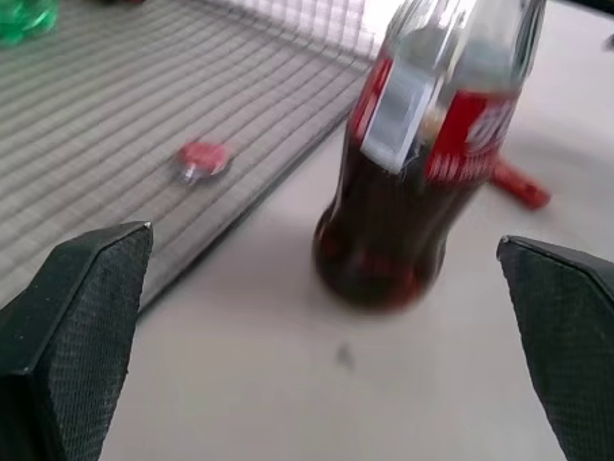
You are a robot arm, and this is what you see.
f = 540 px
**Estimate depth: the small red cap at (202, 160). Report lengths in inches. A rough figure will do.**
10 inches

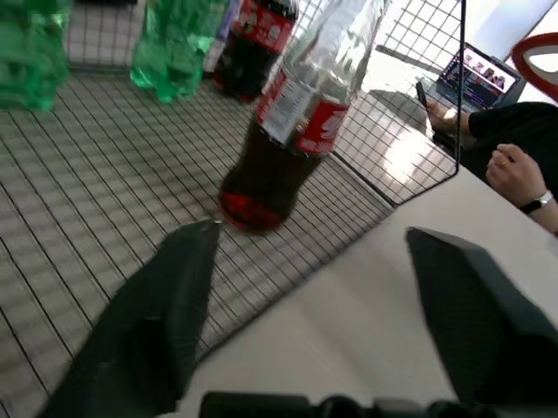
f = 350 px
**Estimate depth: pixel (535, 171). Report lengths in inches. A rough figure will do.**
27 inches

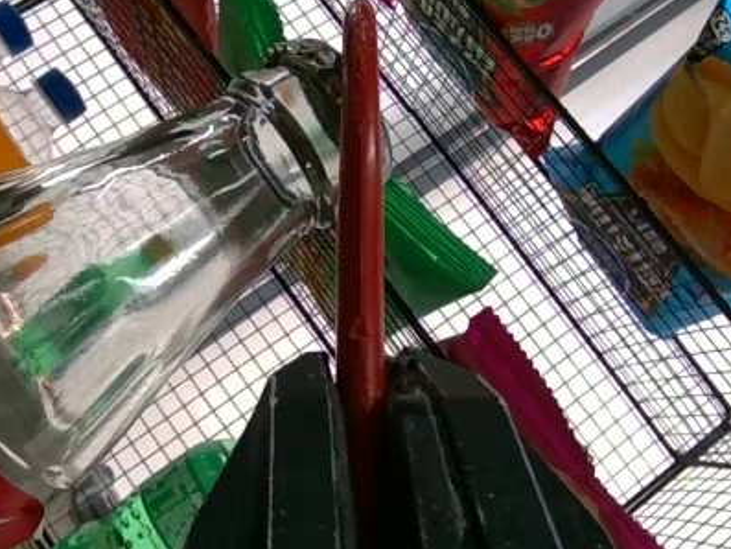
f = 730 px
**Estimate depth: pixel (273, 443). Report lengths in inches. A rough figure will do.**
3 inches

